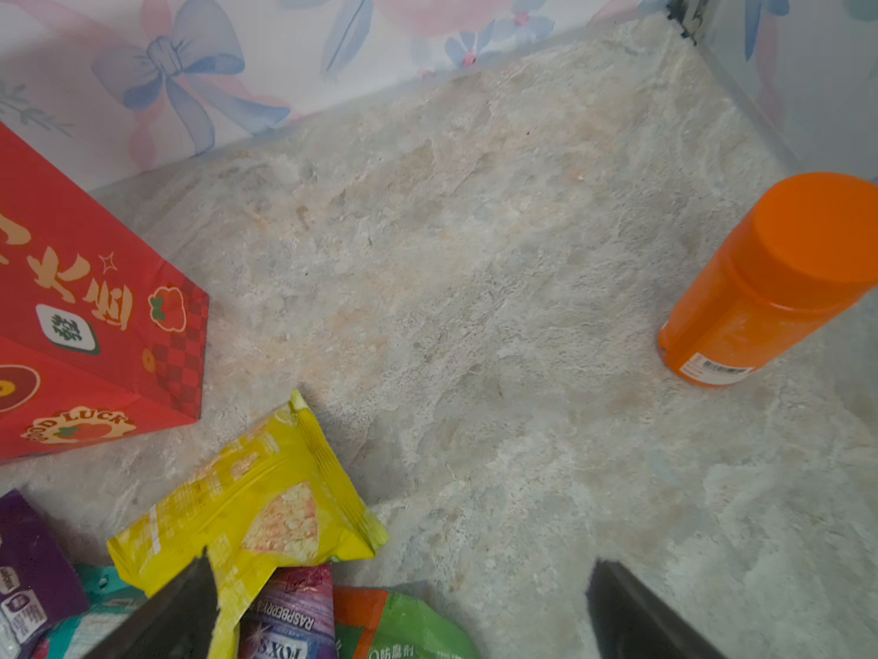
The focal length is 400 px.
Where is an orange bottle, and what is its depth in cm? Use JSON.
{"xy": [776, 288], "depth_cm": 16.2}
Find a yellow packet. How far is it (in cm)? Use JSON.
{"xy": [261, 510], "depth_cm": 20.7}
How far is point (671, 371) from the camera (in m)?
0.25
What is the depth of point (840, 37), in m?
0.29
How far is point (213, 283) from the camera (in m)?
0.36
